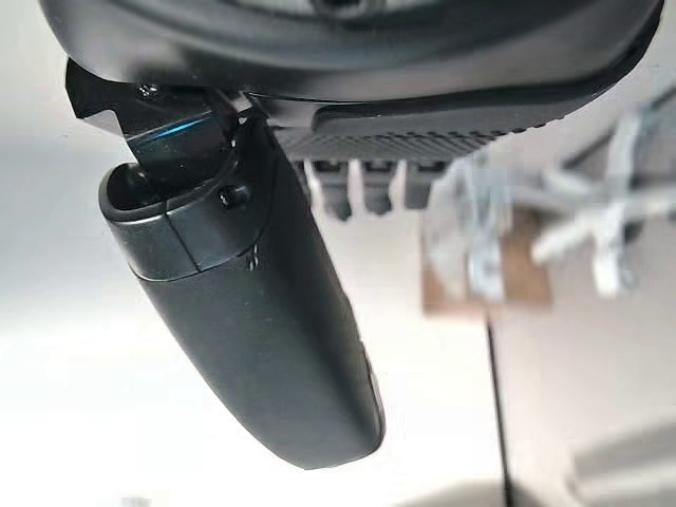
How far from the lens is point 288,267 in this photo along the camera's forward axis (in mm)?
57

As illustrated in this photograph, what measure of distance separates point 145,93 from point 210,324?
0.039 m

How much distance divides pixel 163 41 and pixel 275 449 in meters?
0.090

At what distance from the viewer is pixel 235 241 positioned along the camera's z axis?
5.2cm

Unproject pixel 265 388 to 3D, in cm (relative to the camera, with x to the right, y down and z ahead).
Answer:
(-1.5, 2.5, 6.6)

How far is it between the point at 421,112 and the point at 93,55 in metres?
0.047

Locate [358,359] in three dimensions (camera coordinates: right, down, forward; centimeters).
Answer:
(0.5, 2.4, 8.0)

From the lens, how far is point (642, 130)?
867 mm

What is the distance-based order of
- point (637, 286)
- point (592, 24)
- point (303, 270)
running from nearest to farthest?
point (592, 24) < point (303, 270) < point (637, 286)

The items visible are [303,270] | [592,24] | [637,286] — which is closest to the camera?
[592,24]

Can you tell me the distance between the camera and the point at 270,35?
1.50 inches

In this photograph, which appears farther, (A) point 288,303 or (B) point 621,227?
(B) point 621,227

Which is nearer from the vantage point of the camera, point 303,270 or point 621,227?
point 303,270

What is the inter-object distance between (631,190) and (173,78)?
1191mm

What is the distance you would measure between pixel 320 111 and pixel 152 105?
0.084 feet

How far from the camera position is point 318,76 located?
43mm

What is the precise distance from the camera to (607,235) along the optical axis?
3.052ft

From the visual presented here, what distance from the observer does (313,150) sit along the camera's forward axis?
0.076 metres

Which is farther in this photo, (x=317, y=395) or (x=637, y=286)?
(x=637, y=286)

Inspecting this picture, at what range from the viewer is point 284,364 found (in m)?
0.063

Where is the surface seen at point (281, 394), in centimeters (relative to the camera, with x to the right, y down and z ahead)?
(-1.2, 2.7, 6.8)

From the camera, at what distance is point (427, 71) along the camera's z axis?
0.042 m
